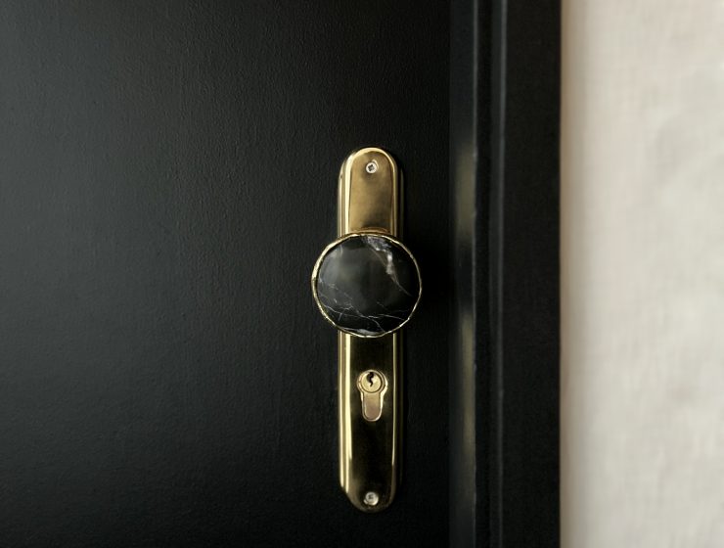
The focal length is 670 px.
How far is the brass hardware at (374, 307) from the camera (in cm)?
51.9
